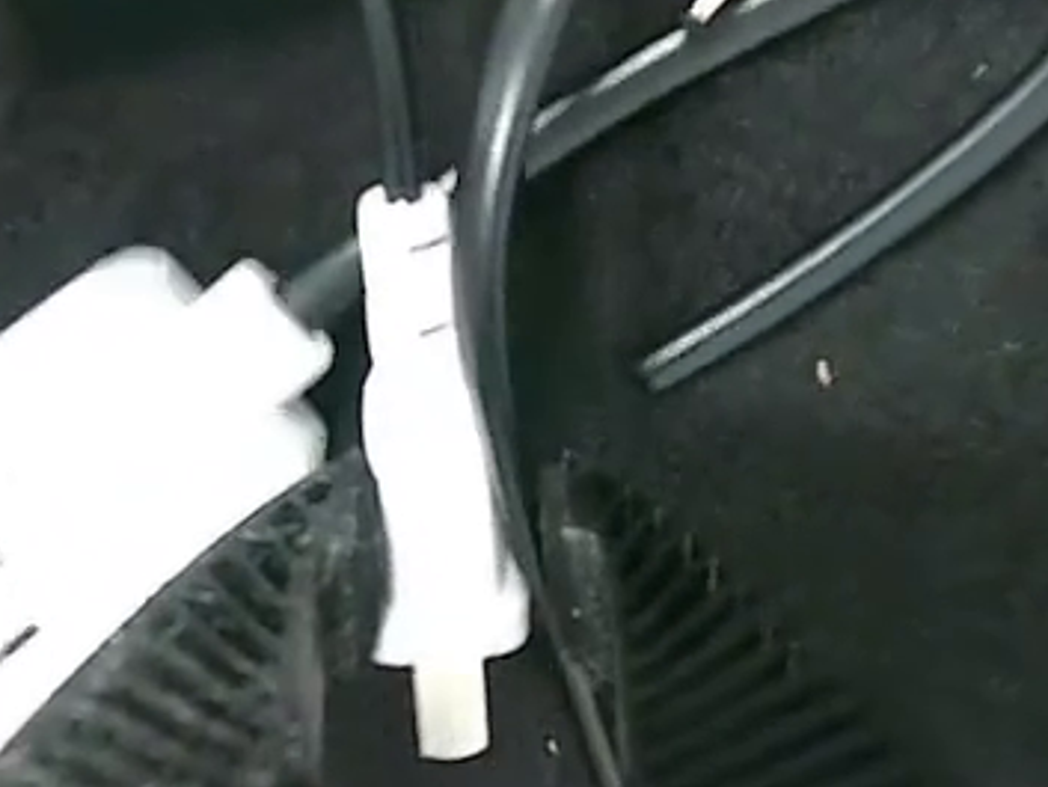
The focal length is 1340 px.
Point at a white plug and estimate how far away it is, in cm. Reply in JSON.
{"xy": [458, 592], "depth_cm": 12.2}
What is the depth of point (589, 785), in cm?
14.1
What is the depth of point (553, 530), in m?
0.120
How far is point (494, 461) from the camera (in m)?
0.120
